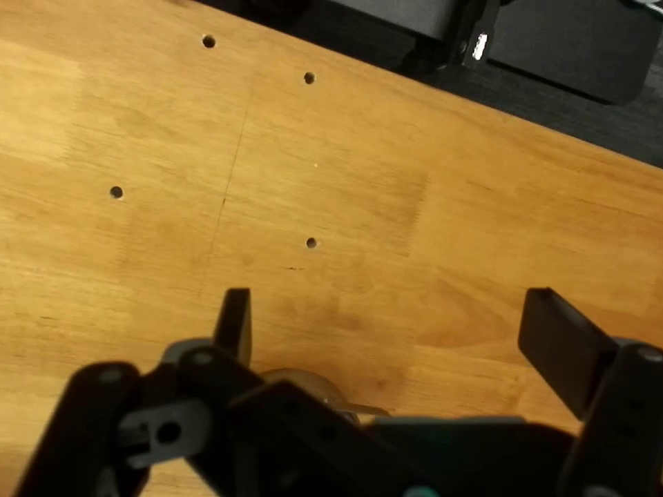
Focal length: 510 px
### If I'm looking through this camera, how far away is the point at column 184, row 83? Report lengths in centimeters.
36.9 cm

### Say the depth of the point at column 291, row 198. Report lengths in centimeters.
40.8 cm

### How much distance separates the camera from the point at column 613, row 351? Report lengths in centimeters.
12.9 cm

